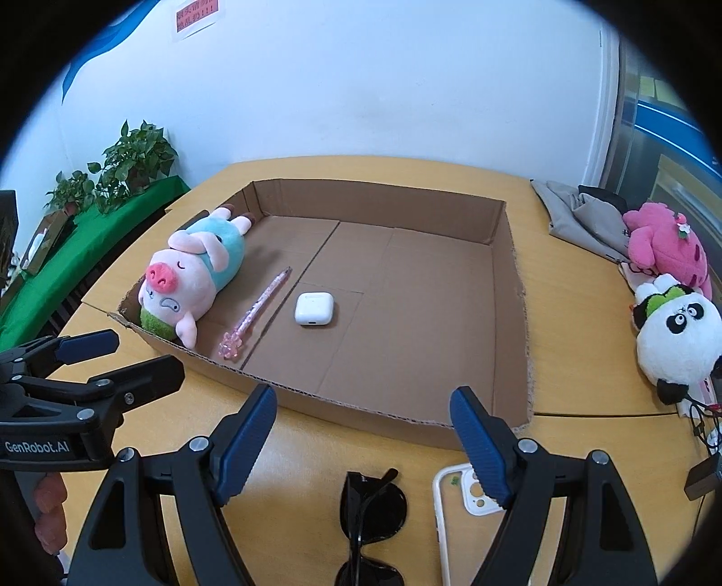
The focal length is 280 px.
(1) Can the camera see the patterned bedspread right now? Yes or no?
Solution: No
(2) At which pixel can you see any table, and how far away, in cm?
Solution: (293, 473), 21.2 cm
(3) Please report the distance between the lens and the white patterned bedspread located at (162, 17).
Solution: No white patterned bedspread in view
